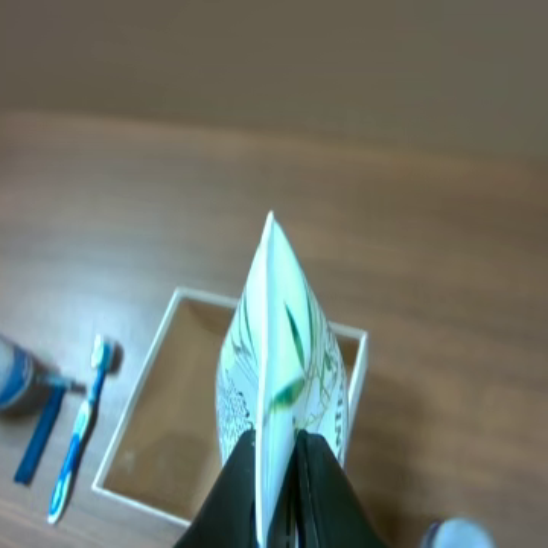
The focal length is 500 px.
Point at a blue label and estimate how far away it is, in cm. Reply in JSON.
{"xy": [19, 378], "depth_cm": 53.2}
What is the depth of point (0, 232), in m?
0.661
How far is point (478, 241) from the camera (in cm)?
56.4
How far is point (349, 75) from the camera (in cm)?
56.3
